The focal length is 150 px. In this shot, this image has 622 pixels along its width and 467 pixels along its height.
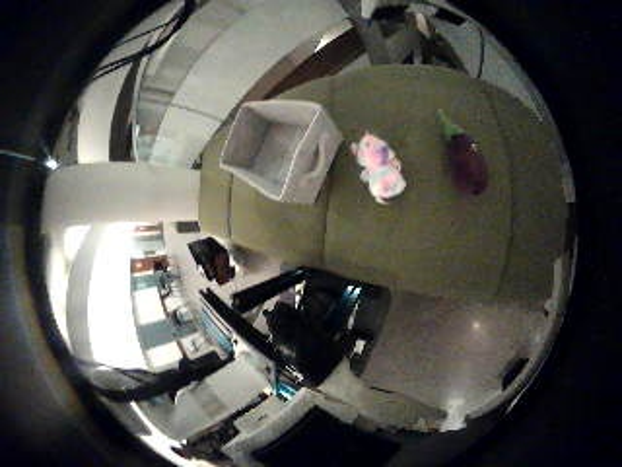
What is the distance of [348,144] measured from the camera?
387mm

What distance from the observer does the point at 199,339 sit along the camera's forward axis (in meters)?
2.99

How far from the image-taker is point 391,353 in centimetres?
75.1

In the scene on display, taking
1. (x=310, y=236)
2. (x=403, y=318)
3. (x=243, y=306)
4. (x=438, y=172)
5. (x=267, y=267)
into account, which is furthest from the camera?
(x=267, y=267)

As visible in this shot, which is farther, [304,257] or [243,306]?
[304,257]

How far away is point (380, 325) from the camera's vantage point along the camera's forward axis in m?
0.48

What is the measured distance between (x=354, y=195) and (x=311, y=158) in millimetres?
154

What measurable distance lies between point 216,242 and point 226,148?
115.4 cm

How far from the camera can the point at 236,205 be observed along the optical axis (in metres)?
0.70

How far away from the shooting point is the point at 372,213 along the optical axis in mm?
371

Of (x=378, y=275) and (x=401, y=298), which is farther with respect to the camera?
(x=401, y=298)

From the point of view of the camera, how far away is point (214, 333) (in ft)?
1.20

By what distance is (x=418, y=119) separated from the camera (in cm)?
27.4

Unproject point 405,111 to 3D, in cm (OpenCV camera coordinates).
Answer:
(26.9, -33.1, 28.9)

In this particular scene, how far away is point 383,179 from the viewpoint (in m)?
0.27

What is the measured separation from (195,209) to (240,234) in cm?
96.2

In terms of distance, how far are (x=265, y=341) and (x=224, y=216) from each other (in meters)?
0.70

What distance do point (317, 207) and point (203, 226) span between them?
969mm

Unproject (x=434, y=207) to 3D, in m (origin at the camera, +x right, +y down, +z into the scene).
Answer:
(0.304, -0.056, 0.286)

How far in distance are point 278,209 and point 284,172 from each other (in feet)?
0.45

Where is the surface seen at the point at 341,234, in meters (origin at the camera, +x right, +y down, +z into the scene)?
(0.094, 0.012, 0.424)

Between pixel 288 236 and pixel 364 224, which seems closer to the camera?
pixel 364 224

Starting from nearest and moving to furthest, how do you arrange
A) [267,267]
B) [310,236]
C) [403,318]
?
1. [310,236]
2. [403,318]
3. [267,267]
